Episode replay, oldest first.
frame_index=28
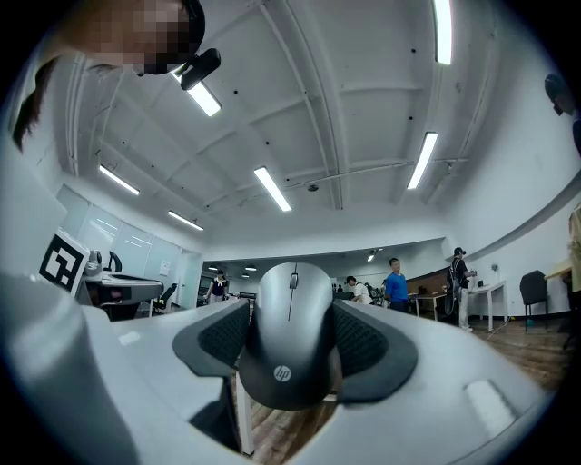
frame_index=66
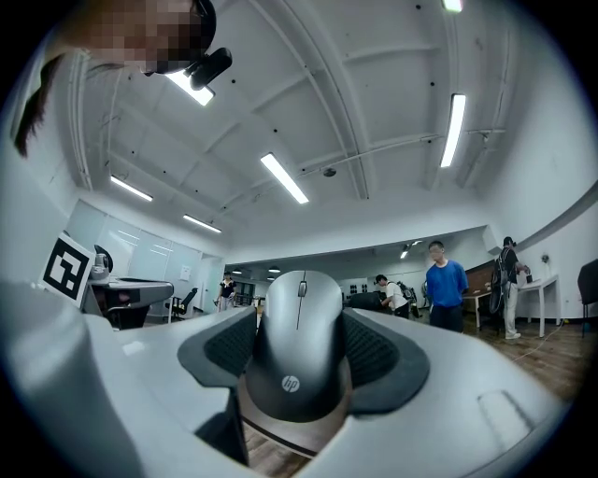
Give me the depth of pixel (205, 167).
2.83m
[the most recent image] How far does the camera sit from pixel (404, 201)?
2.87m
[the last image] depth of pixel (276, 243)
4.35m
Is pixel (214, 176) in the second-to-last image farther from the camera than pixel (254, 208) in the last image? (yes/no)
no
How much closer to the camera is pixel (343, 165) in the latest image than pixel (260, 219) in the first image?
2.05m
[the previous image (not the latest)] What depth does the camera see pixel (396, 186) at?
2.96m
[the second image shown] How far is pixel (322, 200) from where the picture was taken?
3.96m
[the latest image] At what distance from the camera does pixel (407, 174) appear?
2.62m
